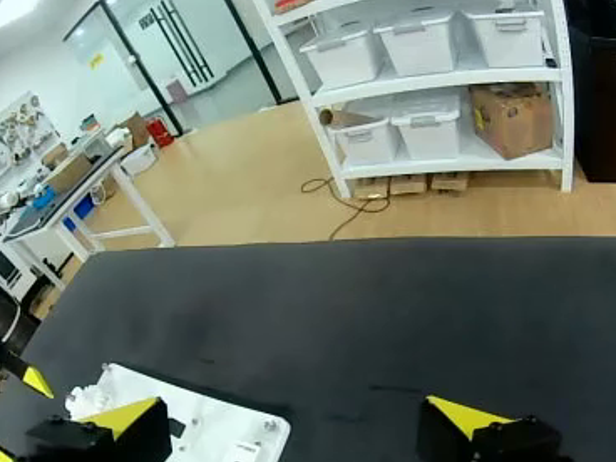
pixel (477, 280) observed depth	0.309 metres
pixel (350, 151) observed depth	1.623 metres
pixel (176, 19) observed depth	2.836 metres
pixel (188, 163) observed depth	3.108 metres
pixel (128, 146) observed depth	3.214 metres
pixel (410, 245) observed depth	0.379 metres
